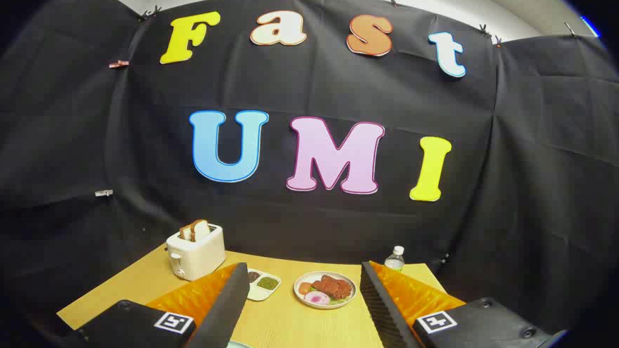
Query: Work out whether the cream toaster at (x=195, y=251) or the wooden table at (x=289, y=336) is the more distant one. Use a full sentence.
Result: Comparing how far the cream toaster at (x=195, y=251) and the wooden table at (x=289, y=336) are from the camera, the farther is the cream toaster.
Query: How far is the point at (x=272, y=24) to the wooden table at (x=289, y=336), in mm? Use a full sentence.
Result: The point at (x=272, y=24) and the wooden table at (x=289, y=336) sit about 1232 millimetres from each other.
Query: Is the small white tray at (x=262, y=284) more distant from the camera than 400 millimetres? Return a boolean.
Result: true
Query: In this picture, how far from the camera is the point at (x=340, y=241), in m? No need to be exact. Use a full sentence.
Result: The distance from the camera to the point at (x=340, y=241) is 0.92 metres.
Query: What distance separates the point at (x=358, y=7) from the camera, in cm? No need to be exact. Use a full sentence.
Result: In this image, the depth of the point at (x=358, y=7) is roughly 74 centimetres.
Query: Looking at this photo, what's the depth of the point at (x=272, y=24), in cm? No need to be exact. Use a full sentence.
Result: The camera is separated from the point at (x=272, y=24) by 76 centimetres.
